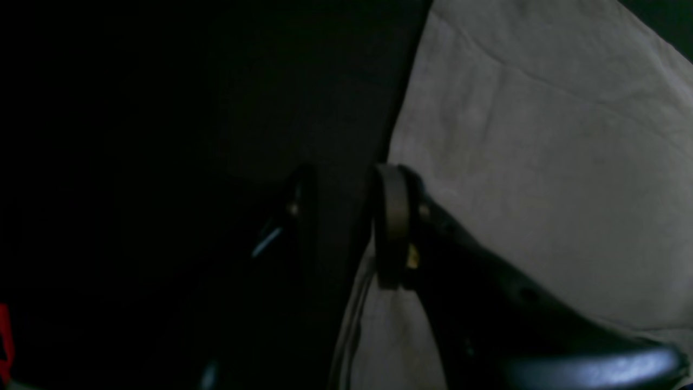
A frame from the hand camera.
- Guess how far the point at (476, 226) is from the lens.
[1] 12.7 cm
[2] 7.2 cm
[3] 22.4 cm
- 3
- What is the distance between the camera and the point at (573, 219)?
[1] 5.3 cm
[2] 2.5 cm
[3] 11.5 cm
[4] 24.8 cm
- 4
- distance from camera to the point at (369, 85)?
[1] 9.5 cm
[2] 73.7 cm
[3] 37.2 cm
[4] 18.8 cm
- 4
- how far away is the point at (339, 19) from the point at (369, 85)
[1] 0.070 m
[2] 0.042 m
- 2
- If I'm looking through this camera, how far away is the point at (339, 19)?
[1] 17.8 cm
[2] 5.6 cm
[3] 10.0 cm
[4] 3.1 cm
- 1
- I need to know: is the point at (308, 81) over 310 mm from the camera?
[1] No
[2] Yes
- 1
